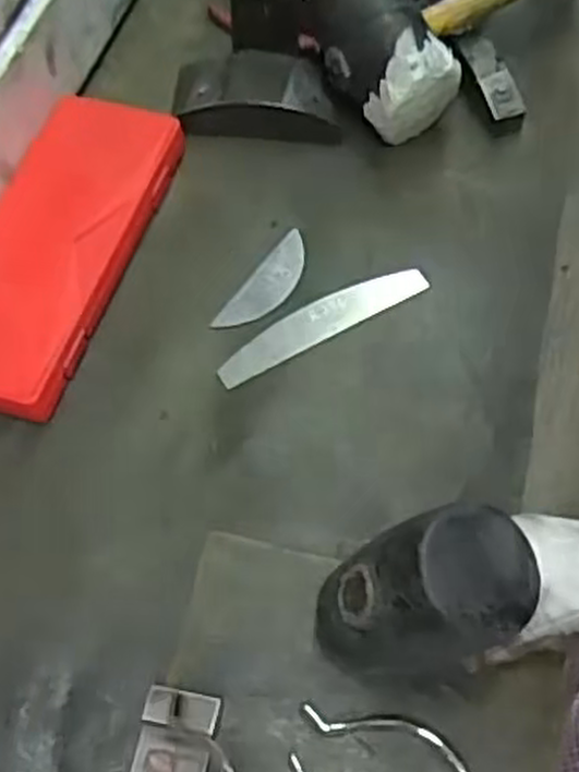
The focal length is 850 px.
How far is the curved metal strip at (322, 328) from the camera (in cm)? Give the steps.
Opposite edges: (217, 374), (419, 271)
Actual size: about 15.3 cm
Size in the image = sqrt((419 - 217)^2 + (374 - 271)^2) = 227 px
Depth = focal length * actual size / size in the image = 850 * 15.3 / 227 = 57.3 cm
